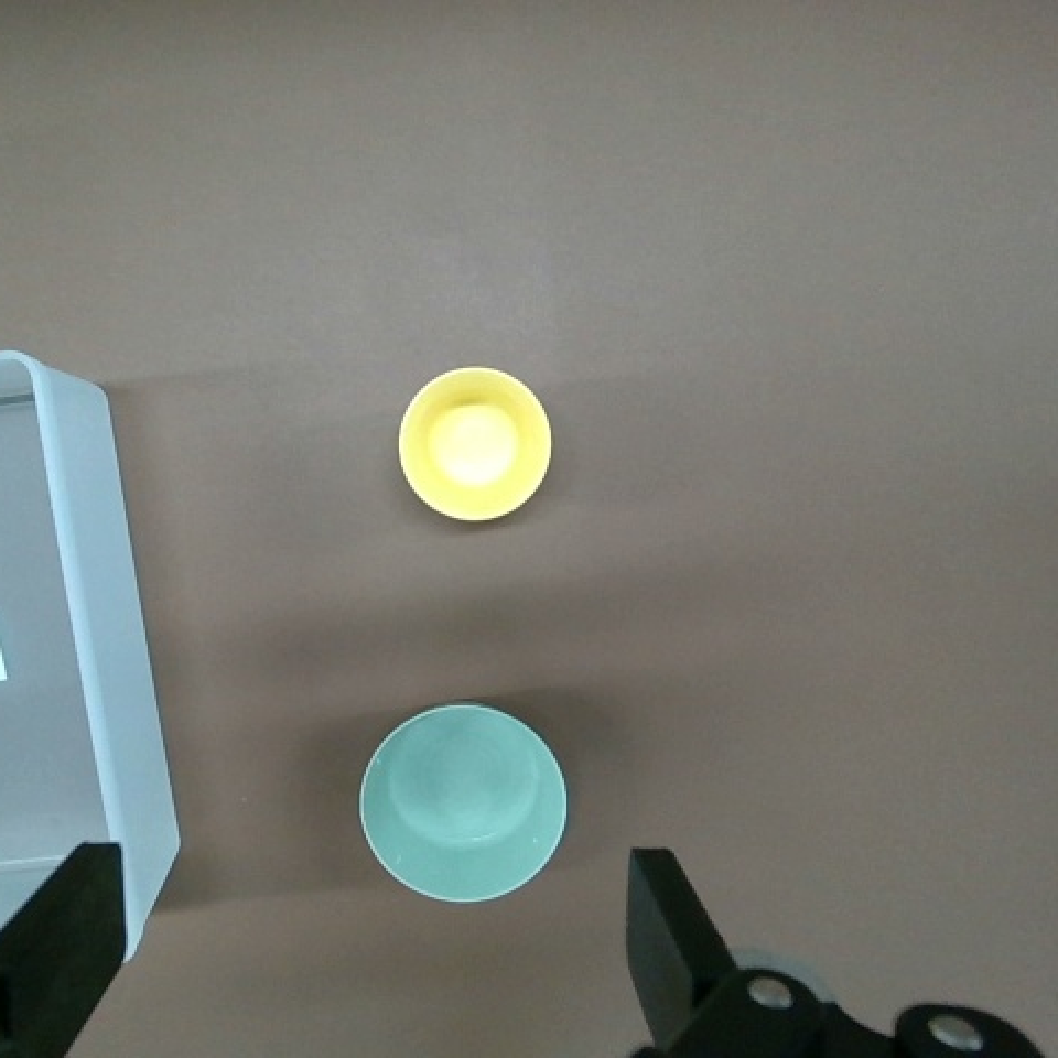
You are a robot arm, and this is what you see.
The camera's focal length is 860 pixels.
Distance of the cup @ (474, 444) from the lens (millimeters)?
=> ~504 millimeters
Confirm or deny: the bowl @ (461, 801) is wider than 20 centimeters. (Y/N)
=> N
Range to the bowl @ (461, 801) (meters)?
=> ~0.546 meters
